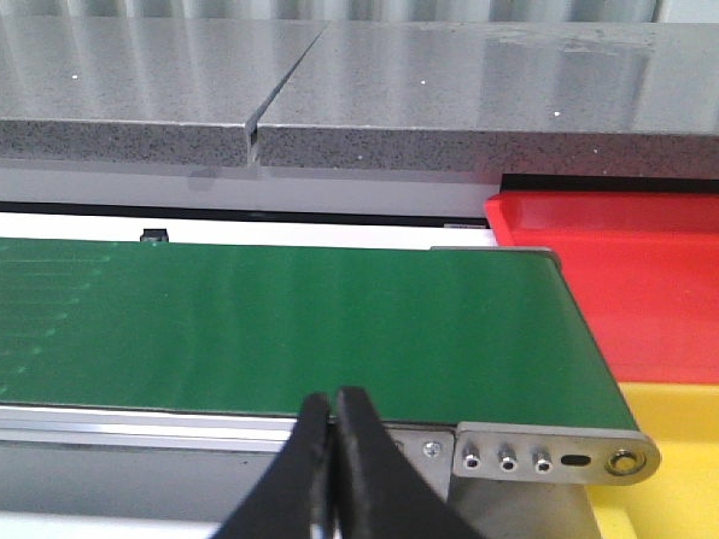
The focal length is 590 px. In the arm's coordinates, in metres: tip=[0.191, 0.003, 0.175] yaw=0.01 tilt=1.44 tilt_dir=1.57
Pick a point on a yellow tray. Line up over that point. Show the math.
Yellow tray: pixel (659, 523)
Going straight down, the gripper lands: below the picture
Error right in the picture: about 0.154 m
Error up in the picture: about 0.106 m
Picture right, in the arm's axes = (cos(yaw), sin(yaw)) = (cos(0.01), sin(0.01)) = (1.000, 0.010)
Picture up, in the arm's axes = (-sin(yaw), cos(yaw)) = (-0.010, 1.000)
Move = error right * picture right + error up * picture up = 0.154 * (1.000, 0.010) + 0.106 * (-0.010, 1.000) = (0.153, 0.108) m
New position = tip + move = (0.191, 0.003) + (0.153, 0.108) = (0.344, 0.111) m
Distance to move = sqrt(0.153^2 + 0.108^2) = 0.187 m
Lined up before moving (within 0.02 m)? 0.187 >= 0.02, so no
